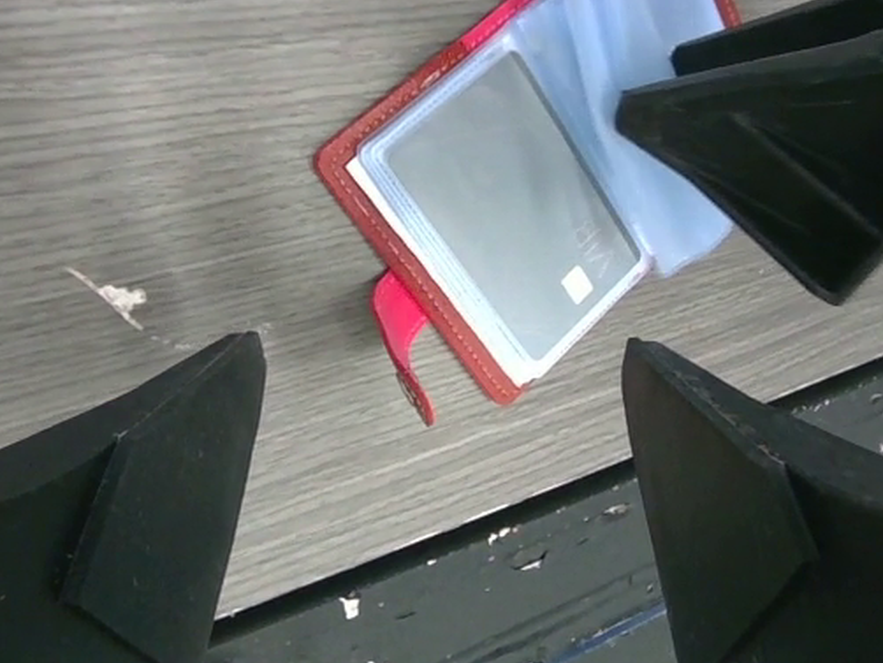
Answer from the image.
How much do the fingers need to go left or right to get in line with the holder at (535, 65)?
3 centimeters to the right.
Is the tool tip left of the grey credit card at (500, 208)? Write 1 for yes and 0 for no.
1
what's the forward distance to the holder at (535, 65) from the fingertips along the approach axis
11 centimeters.
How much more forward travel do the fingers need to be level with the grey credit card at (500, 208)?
8 centimeters.
